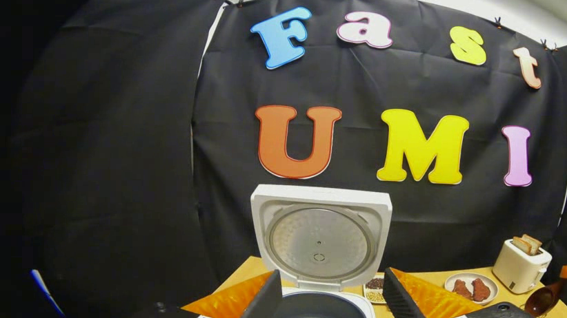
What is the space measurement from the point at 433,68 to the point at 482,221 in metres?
0.699

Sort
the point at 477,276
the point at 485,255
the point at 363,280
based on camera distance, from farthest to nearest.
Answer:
the point at 485,255 > the point at 477,276 > the point at 363,280

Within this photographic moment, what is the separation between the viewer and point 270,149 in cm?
80.9

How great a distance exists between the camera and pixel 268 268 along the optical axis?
38.3 cm

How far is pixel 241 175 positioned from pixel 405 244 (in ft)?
2.211

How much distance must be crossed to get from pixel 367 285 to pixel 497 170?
67.3 centimetres

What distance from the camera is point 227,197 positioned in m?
0.839

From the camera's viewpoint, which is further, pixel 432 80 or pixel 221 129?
pixel 221 129

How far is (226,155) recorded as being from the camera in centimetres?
82.8

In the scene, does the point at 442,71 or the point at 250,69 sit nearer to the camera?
the point at 442,71

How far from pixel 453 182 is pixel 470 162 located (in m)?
0.109

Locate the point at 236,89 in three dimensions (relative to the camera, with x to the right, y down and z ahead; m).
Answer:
(-0.198, -0.313, 0.831)

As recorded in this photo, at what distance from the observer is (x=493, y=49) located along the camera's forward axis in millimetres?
493

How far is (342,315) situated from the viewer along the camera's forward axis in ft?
1.021

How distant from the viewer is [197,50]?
76.9 centimetres

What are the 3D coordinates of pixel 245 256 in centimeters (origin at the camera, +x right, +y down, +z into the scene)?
(-18.2, 44.8, 83.1)

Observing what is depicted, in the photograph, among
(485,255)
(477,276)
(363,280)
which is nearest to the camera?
(363,280)

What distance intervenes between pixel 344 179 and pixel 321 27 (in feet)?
2.344

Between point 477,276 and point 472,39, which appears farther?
point 472,39

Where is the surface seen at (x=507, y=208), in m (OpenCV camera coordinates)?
(0.834, 0.200, 0.489)

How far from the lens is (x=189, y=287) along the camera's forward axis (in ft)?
2.367

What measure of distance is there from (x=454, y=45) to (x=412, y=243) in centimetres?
91.8

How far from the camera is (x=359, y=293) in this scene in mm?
483
